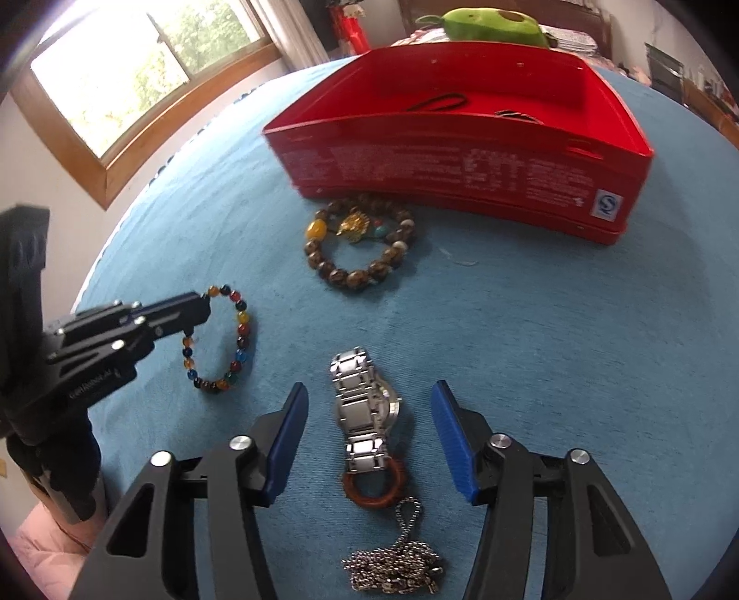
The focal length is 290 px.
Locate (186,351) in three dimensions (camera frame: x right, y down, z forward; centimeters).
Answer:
(-12.1, 2.4, 16.0)

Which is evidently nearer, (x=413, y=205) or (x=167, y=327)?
(x=167, y=327)

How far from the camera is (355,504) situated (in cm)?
11.2

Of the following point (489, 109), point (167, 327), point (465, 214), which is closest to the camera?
point (167, 327)

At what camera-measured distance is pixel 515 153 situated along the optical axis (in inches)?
4.33

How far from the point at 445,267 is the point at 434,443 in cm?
9.1

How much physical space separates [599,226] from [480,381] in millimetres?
115

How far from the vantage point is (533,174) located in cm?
11.5

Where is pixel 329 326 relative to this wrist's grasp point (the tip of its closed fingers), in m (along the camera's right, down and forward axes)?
(-0.023, -0.030, 0.026)

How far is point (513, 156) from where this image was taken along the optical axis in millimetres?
112

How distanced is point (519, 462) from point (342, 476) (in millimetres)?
87

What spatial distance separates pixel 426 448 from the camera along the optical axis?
11.5 centimetres

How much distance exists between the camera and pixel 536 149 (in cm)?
10.2

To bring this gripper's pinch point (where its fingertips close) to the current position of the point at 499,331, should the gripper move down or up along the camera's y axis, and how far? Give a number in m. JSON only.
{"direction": "up", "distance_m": 0.029}

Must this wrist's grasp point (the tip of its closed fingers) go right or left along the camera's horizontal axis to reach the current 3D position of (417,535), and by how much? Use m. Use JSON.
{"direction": "right", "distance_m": 0.021}

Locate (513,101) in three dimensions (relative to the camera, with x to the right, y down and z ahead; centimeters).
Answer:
(15.8, -23.4, 21.5)

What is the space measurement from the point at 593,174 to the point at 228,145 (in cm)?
48.5

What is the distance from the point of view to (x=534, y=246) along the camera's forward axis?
0.457 ft

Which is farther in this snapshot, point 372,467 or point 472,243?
point 472,243

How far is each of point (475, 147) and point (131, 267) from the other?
1.407 feet

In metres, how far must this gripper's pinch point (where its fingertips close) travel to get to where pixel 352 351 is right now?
0.02

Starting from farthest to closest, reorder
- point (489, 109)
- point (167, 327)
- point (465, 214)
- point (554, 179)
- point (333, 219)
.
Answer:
point (489, 109), point (333, 219), point (465, 214), point (167, 327), point (554, 179)

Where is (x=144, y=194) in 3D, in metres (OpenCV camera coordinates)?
(-0.520, -0.280, 0.456)

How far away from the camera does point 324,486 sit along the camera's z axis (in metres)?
0.12

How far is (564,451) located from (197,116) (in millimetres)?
1759

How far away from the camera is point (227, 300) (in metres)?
0.19
